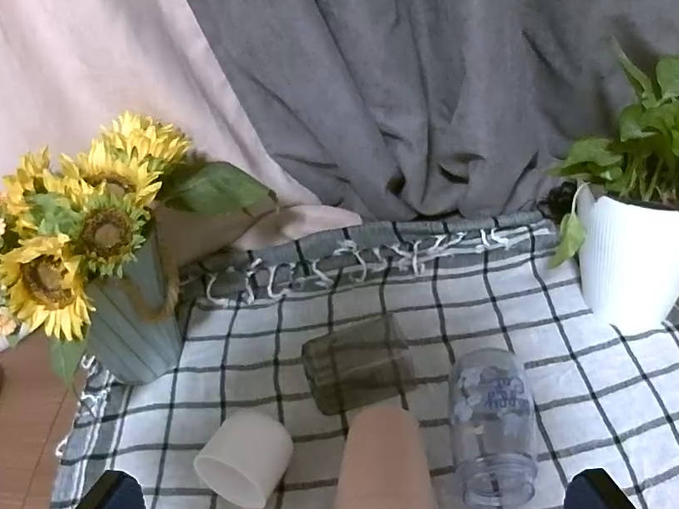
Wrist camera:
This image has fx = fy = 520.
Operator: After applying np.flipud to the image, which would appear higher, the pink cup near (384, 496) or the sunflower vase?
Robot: The pink cup
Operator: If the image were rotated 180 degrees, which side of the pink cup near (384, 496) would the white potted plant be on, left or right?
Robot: Left
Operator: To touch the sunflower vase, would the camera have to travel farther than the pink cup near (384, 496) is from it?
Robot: Yes
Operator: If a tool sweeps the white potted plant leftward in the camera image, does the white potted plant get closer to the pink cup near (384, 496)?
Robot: Yes
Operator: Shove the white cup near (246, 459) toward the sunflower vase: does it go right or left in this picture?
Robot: Left
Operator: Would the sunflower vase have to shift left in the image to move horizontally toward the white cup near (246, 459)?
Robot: No
